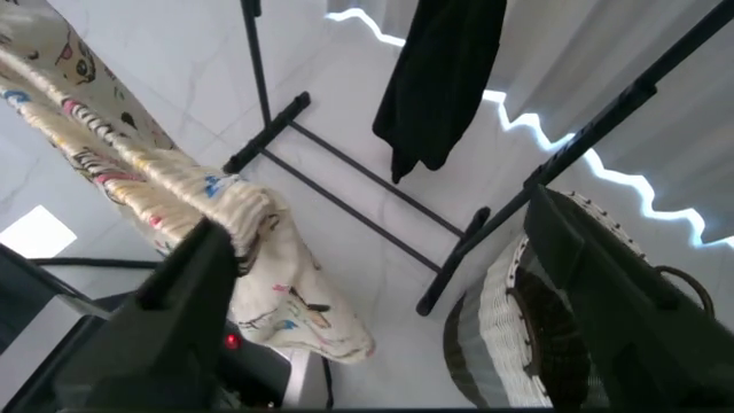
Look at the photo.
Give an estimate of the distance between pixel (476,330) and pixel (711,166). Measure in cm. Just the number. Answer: 87.2
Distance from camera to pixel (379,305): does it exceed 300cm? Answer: no
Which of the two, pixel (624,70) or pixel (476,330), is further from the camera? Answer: pixel (624,70)
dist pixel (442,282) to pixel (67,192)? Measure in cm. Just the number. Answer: 108.9
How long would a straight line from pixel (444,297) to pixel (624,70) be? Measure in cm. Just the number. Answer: 78.4
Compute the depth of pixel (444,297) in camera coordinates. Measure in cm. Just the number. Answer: 105.8
